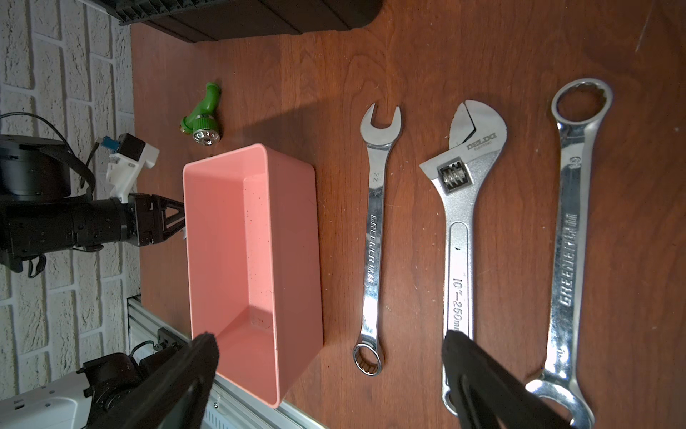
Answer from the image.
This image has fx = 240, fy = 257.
Is it the spot at x=273, y=189 or the spot at x=294, y=118 that's farther from the camera?
The spot at x=294, y=118
Of the spot at x=427, y=32 and the spot at x=497, y=379, which lies nearer to the camera?
The spot at x=497, y=379
What distance separates the spot at x=424, y=322 from the spot at x=497, y=379 (cm)?
16.9 centimeters
